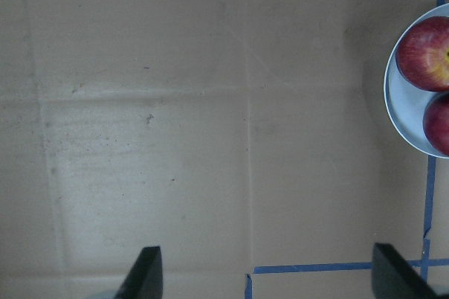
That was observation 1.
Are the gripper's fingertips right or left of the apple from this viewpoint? left
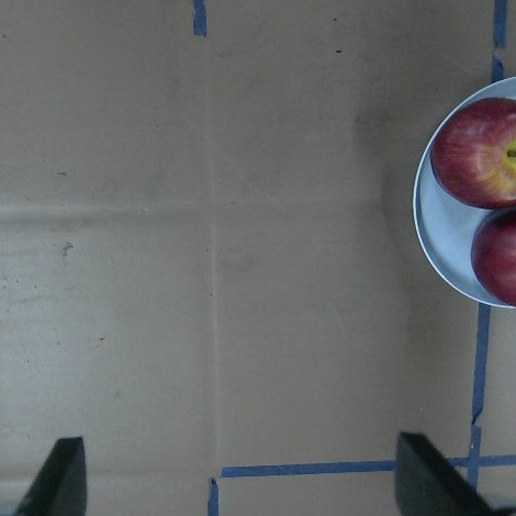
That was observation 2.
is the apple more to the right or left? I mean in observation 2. right
